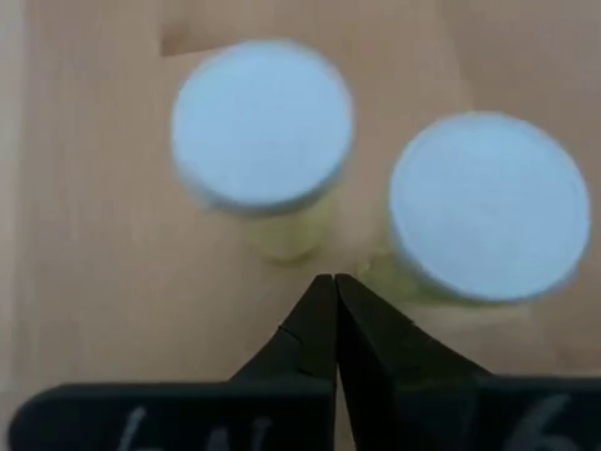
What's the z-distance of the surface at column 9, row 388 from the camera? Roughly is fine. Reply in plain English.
Measured from the camera, the surface at column 9, row 388 is 0.11 m away.
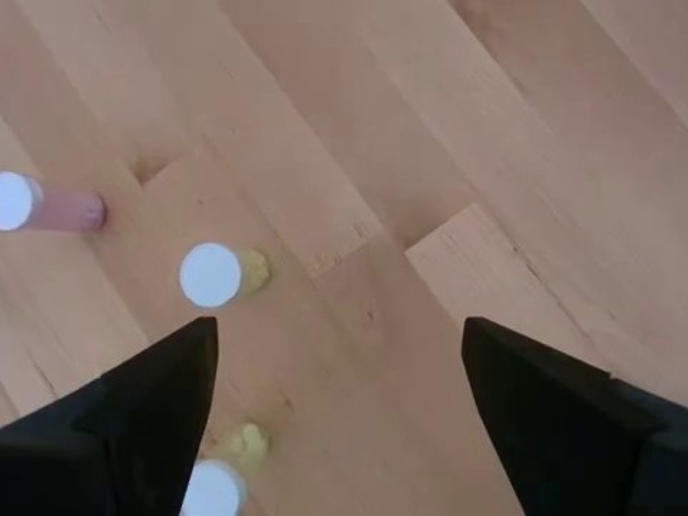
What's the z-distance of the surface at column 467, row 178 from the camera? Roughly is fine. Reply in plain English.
Measured from the camera, the surface at column 467, row 178 is 0.24 m away.
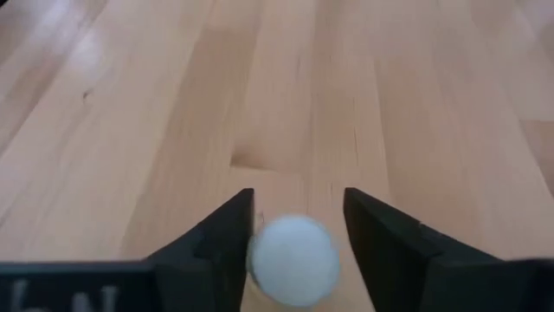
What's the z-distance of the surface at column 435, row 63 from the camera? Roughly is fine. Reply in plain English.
Measured from the camera, the surface at column 435, row 63 is 0.22 m away.
